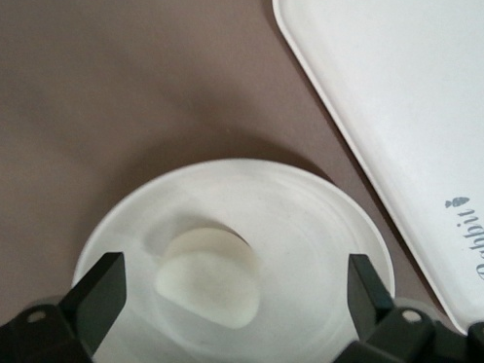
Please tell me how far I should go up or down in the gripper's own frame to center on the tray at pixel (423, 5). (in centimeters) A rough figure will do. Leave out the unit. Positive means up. +13
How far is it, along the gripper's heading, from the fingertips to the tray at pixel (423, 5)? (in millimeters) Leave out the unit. 57
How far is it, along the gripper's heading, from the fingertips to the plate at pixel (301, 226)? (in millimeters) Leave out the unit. 73
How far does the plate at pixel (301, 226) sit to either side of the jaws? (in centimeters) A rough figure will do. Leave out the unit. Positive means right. +4
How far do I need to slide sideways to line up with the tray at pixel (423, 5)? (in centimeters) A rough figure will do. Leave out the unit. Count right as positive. +10
